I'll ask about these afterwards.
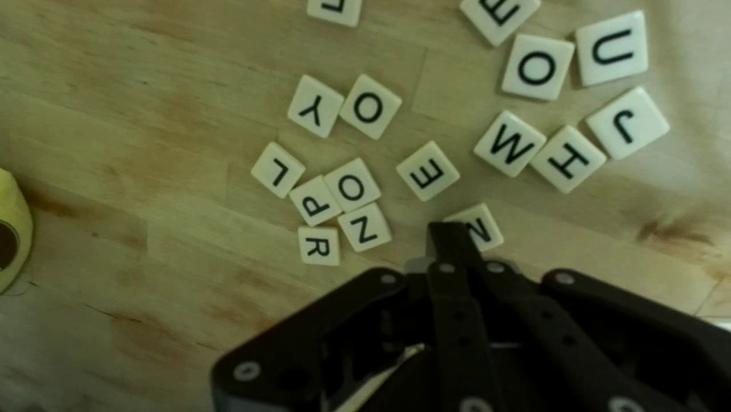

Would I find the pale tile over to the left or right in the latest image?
Right
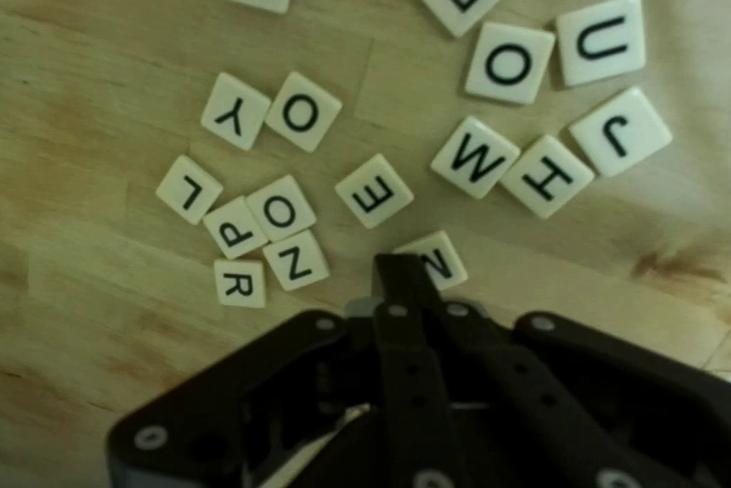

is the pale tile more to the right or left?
Right
